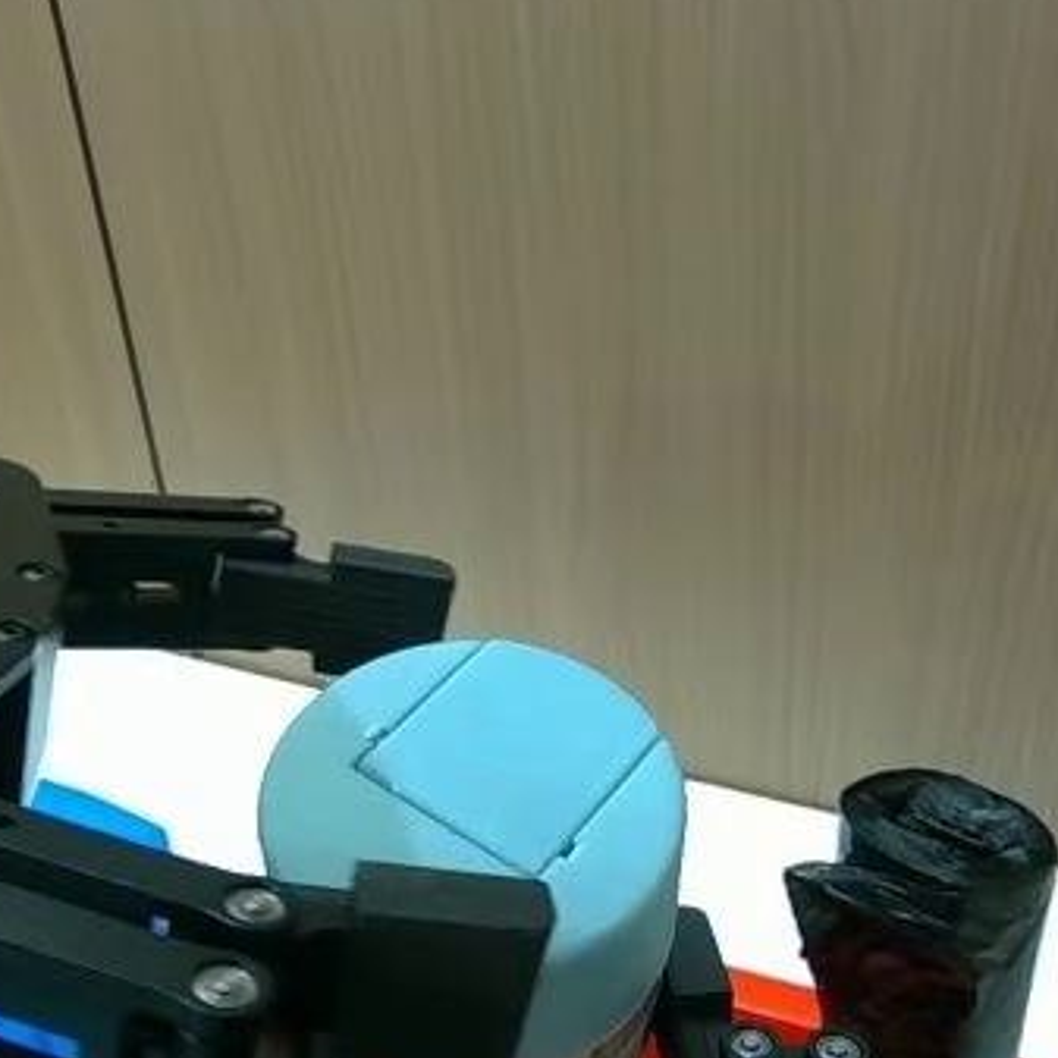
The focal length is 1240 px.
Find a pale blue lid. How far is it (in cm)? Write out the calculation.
Position in the image: (450, 755)
Edge pixels: (329, 687), (666, 954)
Size in pixels = √((666 - 329)² + (954 - 687)²) = 430 px
Real size ≈ 4.1 cm
Distance from the camera = focal length × real size / size in pixels = 1240 × 4.1 / 430 = 11.8 cm
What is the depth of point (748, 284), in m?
0.44
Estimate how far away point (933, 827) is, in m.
0.28
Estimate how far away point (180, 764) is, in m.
0.61
